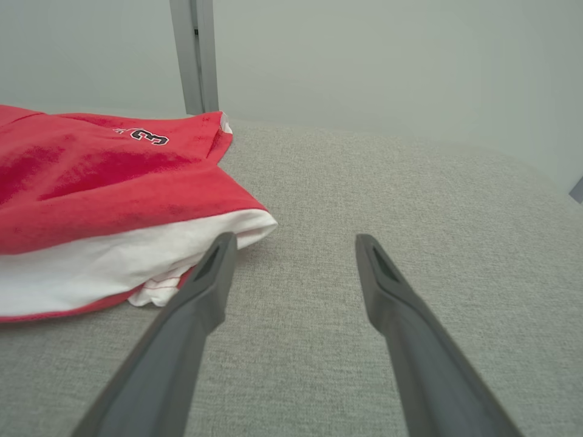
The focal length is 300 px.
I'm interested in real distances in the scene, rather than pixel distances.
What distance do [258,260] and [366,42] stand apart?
0.550m

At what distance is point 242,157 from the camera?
0.290 meters

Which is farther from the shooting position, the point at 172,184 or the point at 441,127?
the point at 441,127

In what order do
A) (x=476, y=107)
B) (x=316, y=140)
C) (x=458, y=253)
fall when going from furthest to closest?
(x=476, y=107)
(x=316, y=140)
(x=458, y=253)

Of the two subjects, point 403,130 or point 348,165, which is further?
point 403,130

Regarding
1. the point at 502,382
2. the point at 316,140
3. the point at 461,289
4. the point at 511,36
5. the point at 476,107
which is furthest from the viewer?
the point at 476,107

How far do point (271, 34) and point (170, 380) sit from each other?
63.6cm

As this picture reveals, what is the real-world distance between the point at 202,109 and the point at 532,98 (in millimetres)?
709

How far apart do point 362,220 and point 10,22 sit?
785 mm

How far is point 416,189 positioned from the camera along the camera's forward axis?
11.08 inches

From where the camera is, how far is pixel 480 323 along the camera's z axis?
0.587 ft

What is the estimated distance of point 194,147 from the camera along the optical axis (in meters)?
0.265

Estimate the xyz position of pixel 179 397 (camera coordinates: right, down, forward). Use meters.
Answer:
(-0.024, 0.039, 0.064)

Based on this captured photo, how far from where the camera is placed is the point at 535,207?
0.285 meters

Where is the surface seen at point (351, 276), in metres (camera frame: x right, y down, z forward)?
(0.038, 0.037, 0.194)

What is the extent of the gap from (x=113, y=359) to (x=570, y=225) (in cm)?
36.7

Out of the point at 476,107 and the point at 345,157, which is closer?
the point at 345,157

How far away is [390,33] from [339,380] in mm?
618

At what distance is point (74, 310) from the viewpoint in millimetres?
147

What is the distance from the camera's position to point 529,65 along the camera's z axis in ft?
1.941

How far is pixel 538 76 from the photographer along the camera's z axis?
605 millimetres

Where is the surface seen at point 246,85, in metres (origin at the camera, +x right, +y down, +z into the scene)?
(-0.095, -0.280, 0.628)

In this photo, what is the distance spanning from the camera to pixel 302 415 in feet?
0.443
